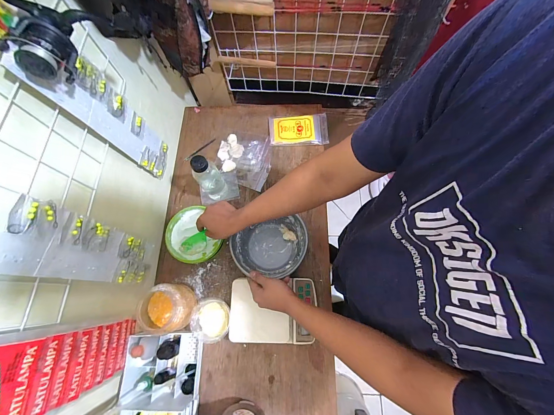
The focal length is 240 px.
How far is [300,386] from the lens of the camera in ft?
1.961

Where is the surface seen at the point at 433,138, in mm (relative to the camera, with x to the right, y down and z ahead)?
(161, -71, 250)

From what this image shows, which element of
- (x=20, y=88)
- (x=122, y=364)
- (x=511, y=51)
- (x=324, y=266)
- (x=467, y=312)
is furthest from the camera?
(x=324, y=266)

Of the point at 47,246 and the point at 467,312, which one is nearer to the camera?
the point at 467,312

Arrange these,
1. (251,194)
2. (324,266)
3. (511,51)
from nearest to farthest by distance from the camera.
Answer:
(511,51), (324,266), (251,194)

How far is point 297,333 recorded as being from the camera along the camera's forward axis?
0.608 m

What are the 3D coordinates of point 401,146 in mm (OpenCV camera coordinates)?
(152, -75, 299)

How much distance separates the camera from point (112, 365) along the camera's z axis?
481 millimetres

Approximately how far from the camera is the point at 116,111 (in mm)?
485

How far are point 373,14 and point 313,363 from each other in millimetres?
891

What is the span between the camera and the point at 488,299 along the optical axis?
0.213 m

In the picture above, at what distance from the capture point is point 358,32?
2.186 ft

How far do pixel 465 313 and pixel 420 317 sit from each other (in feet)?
0.215

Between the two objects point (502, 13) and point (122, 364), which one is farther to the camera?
point (122, 364)

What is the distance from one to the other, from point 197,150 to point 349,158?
610 millimetres

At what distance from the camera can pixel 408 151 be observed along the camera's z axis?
29.2 centimetres

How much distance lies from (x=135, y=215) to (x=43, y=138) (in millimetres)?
259

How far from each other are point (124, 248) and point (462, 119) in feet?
1.935

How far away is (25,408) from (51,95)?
0.420m

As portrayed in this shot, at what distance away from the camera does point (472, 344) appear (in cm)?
22.6

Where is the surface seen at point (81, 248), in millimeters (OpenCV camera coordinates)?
(-324, 68, 404)

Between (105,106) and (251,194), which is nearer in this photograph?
(105,106)

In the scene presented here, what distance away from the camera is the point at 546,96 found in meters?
0.175
